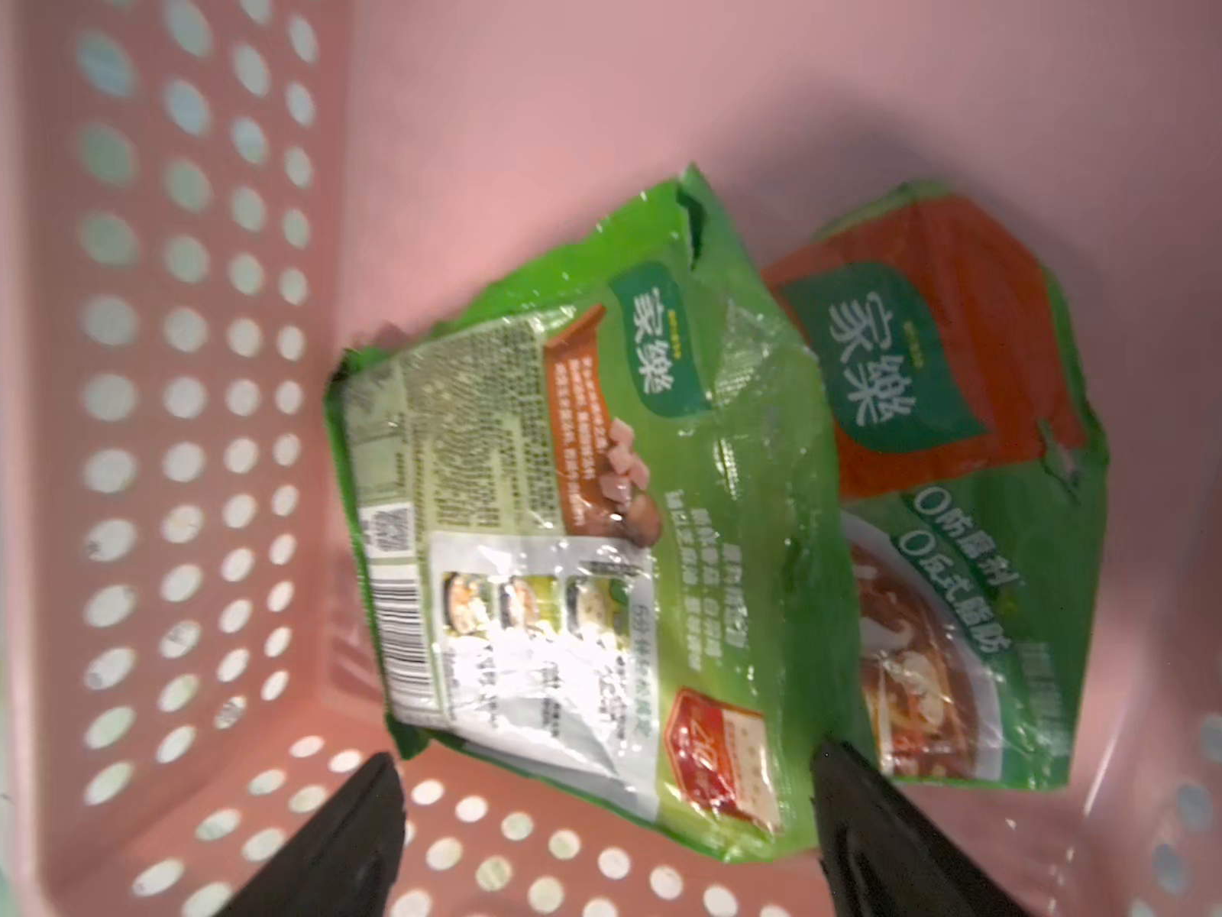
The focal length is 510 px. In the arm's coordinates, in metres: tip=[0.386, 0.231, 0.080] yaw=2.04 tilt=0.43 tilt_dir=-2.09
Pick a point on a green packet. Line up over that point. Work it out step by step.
Green packet: at (586, 466)
Spot straight below the gripper: (620, 702)
Offset right in the picture ≈ -0.008 m
Offset up in the picture ≈ 0.049 m
Picture right, in the arm's axes = (cos(yaw), sin(yaw)) = (cos(2.04), sin(2.04)) = (-0.452, 0.892)
Picture up, in the arm's axes = (-sin(yaw), cos(yaw)) = (-0.892, -0.452)
Move = offset right × picture right + offset up × picture up = -0.008 × (-0.452, 0.892) + 0.049 × (-0.892, -0.452) = (-0.040, -0.029) m
New position = tip + move = (0.386, 0.231) + (-0.040, -0.029) = (0.346, 0.202) m
Distance to move = √((-0.040)² + (-0.029)²) = 0.049 m
Lined up to begin with (within 0.02 m)? 0.049 ≥ 0.02, so no
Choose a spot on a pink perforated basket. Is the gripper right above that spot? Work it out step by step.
Pink perforated basket: at (266, 176)
Spot straight below the gripper: (620, 702)
Offset right in the picture ≈ -0.094 m
Offset up in the picture ≈ 0.115 m
Picture right, in the arm's axes = (cos(yaw), sin(yaw)) = (cos(2.04), sin(2.04)) = (-0.452, 0.892)
Picture up, in the arm's axes = (-sin(yaw), cos(yaw)) = (-0.892, -0.452)
Move = offset right × picture right + offset up × picture up = -0.094 × (-0.452, 0.892) + 0.115 × (-0.892, -0.452) = (-0.060, -0.136) m
New position = tip + move = (0.386, 0.231) + (-0.060, -0.136) = (0.326, 0.095) m
Distance to move = √((-0.060)² + (-0.136)²) = 0.149 m
Lined up (within 0.02 m)? 0.149 ≥ 0.02, so no
